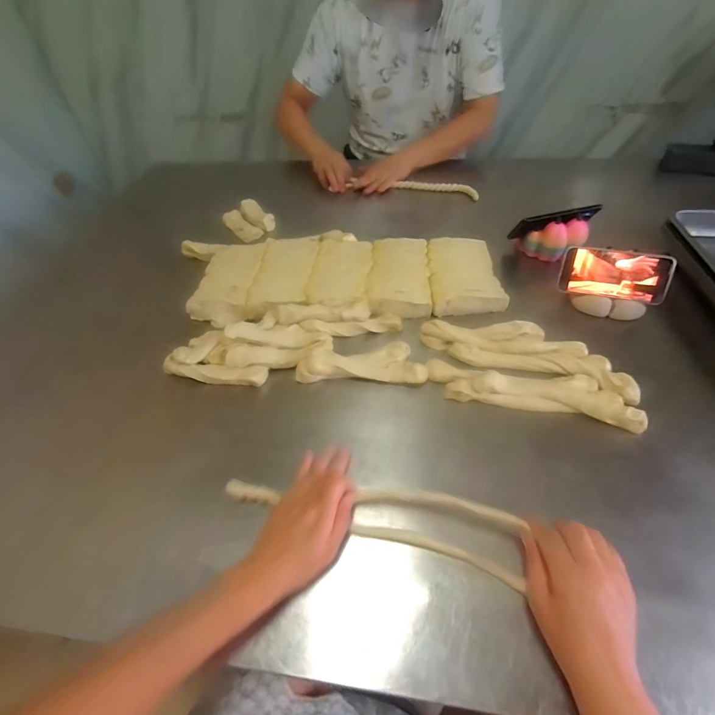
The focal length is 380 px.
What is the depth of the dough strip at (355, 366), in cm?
55.6
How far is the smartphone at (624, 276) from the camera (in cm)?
60.2
